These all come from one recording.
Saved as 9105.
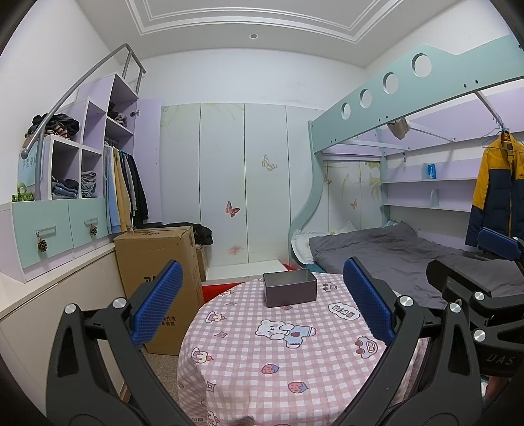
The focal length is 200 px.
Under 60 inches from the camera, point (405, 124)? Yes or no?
yes
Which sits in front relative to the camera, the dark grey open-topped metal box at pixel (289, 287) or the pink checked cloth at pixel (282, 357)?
the pink checked cloth
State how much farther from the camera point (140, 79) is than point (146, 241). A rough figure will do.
19 inches
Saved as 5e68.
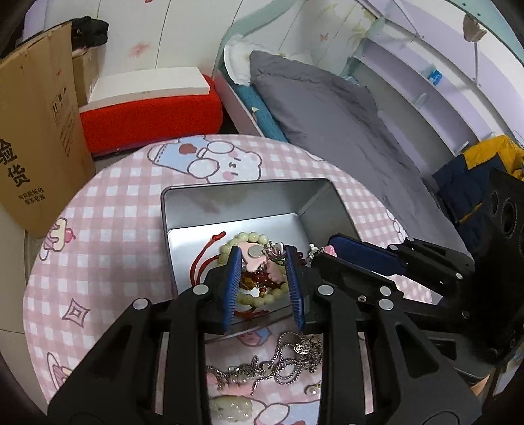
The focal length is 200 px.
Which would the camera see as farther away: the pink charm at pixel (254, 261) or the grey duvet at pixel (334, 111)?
the grey duvet
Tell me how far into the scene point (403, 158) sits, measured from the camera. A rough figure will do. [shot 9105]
67 inches
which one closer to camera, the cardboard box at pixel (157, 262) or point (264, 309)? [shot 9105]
point (264, 309)
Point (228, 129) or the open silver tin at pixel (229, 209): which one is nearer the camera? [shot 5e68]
the open silver tin at pixel (229, 209)
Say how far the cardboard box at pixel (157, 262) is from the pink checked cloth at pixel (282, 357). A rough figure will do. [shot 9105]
34 inches
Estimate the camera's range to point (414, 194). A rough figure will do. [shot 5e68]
32 inches
